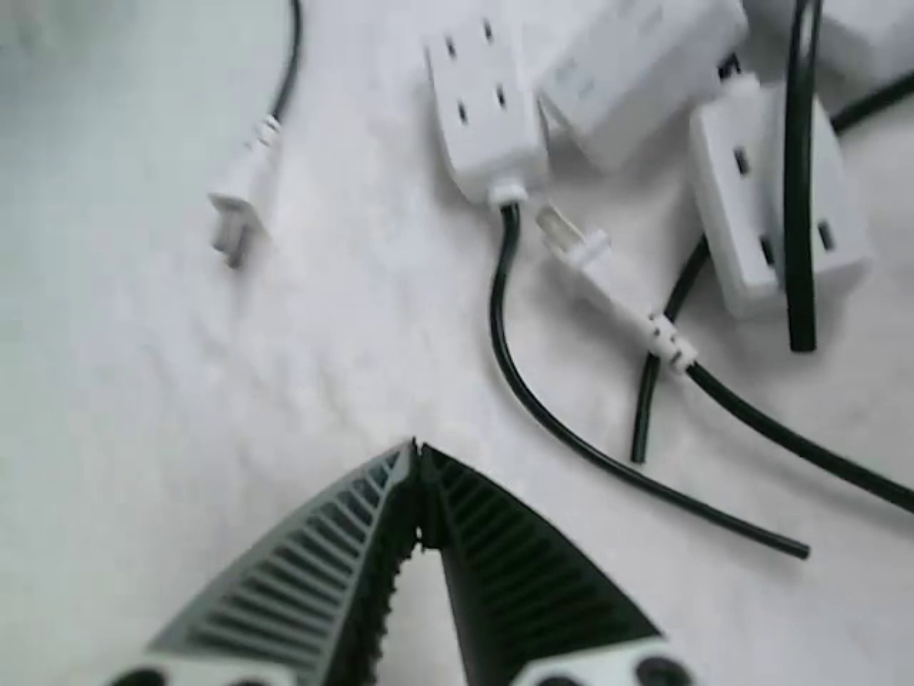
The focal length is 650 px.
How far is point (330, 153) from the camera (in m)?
0.192
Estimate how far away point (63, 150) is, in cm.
22.9
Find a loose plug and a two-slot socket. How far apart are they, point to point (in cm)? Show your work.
Loose plug: at (237, 212), depth ≈ 18.3 cm
Two-slot socket: at (481, 99), depth ≈ 16.6 cm
Difference in the image plane ≈ 7.2 cm
Depth difference = 18.3 - 16.6 = 1.7 cm
Distance = √(difference in the image plane² + depth difference²) = √(7.2² + 1.7²) = 7.4 cm
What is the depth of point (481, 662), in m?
0.085
